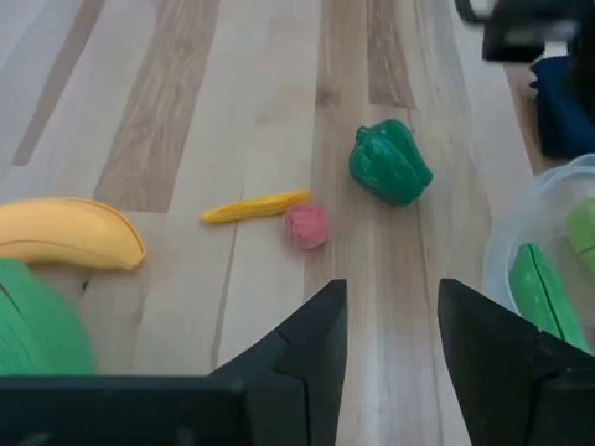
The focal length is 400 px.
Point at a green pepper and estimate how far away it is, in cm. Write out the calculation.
Location: (389, 161)
Edges: (367, 126), (407, 205)
Size in pixels = √((407 − 367)² + (205 − 126)²) = 89 px
Real size ≈ 5.7 cm
Depth = focal length × real size / size in pixels = 400 × 5.7 / 89 = 25.6 cm
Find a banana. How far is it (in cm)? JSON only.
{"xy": [51, 236], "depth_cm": 20.3}
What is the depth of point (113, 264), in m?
0.22
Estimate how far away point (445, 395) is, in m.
0.23
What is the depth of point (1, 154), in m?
0.25
